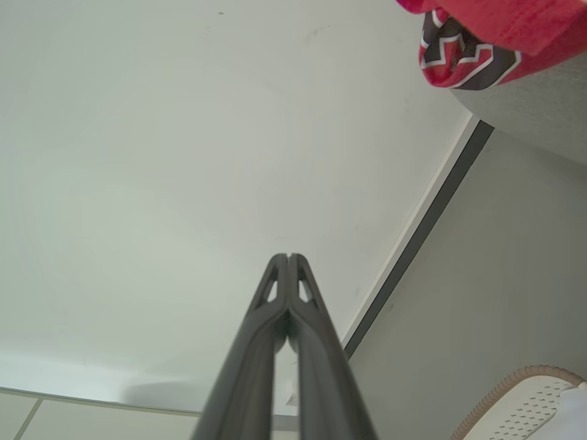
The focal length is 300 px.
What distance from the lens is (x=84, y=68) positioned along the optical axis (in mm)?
535

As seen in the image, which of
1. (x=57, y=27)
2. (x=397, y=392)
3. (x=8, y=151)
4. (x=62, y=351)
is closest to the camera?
(x=57, y=27)

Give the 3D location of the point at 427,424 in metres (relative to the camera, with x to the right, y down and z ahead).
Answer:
(0.291, 0.446, 0.611)

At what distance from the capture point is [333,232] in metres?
0.74

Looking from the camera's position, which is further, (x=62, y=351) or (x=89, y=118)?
(x=62, y=351)

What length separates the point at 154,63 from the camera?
1.779 ft

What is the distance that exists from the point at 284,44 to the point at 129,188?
426 mm

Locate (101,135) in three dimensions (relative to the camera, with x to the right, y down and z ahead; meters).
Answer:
(-0.377, -0.165, 0.592)

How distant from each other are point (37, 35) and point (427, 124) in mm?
729

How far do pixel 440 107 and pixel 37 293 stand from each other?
3.534 ft

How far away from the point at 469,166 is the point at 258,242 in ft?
1.70

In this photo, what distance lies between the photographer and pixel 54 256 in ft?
2.34

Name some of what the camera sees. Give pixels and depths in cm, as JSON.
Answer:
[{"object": "dark skirting strip", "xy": [421, 234], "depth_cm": 75.6}, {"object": "grey floor", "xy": [513, 274], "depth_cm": 52.5}, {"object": "red clothing", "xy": [488, 24], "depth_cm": 13.6}, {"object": "grey seat", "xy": [586, 121], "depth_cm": 20.3}, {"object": "pale wall", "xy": [115, 153], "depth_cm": 61.2}, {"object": "basket", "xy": [513, 382], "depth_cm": 33.6}]

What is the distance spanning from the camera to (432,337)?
0.67 m

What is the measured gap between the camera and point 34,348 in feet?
2.84

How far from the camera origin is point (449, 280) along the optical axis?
2.191 feet

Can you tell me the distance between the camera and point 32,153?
0.59m

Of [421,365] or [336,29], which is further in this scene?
[421,365]
